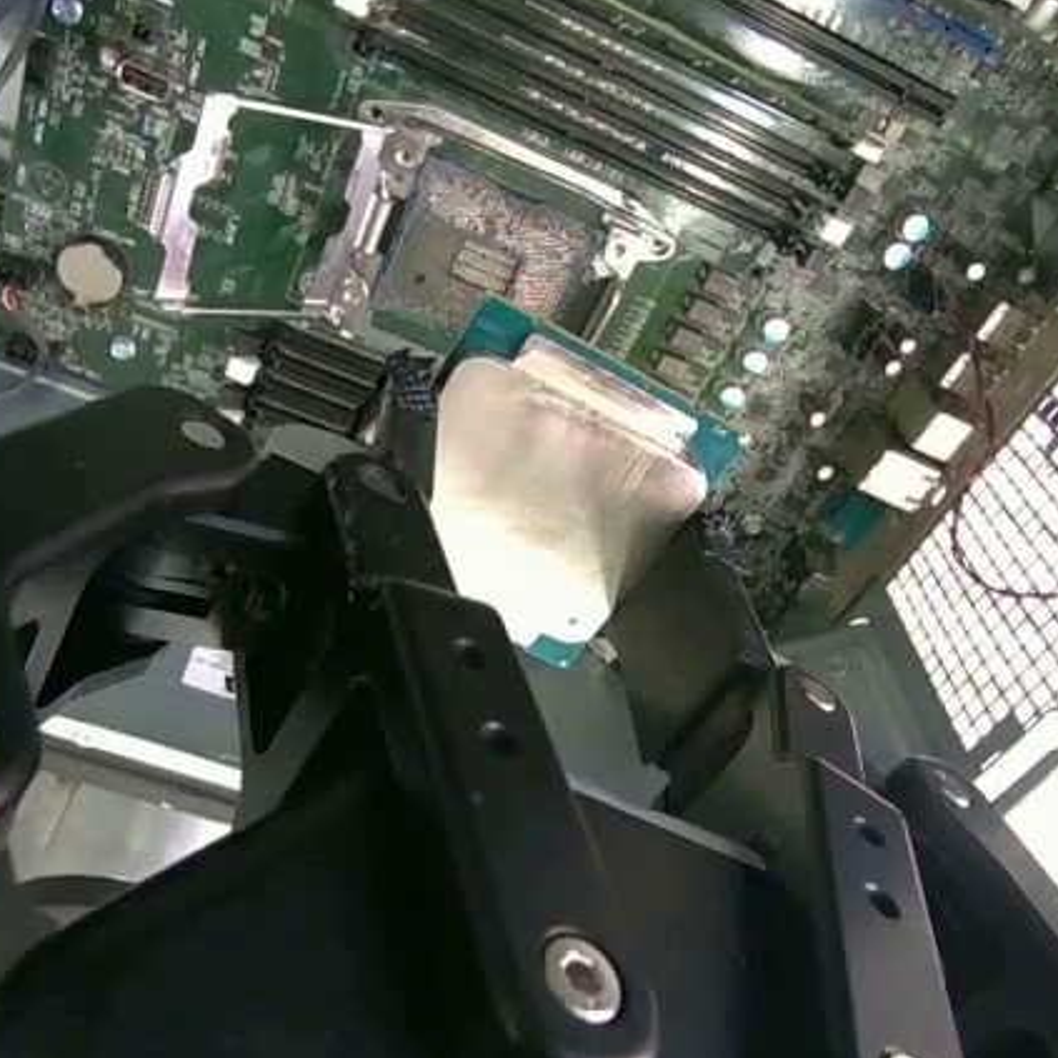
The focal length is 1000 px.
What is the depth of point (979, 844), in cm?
10.3
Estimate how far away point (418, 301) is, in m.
0.314
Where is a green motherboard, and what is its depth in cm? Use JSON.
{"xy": [749, 168], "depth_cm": 29.0}
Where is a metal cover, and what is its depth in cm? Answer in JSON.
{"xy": [561, 501], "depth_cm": 14.8}
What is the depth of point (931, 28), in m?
0.268
